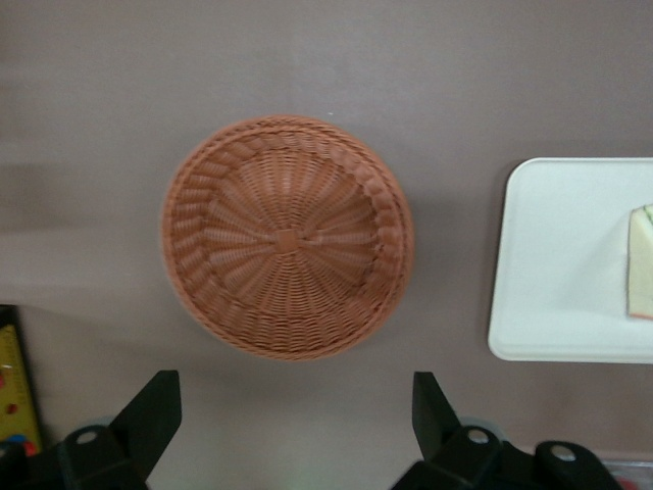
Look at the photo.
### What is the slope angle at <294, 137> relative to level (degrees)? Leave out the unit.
62

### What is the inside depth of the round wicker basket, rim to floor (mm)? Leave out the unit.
48

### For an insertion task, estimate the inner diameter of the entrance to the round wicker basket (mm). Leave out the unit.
272

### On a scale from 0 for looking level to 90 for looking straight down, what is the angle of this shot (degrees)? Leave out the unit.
74

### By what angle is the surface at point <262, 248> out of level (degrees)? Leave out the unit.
3

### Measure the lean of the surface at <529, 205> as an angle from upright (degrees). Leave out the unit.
90

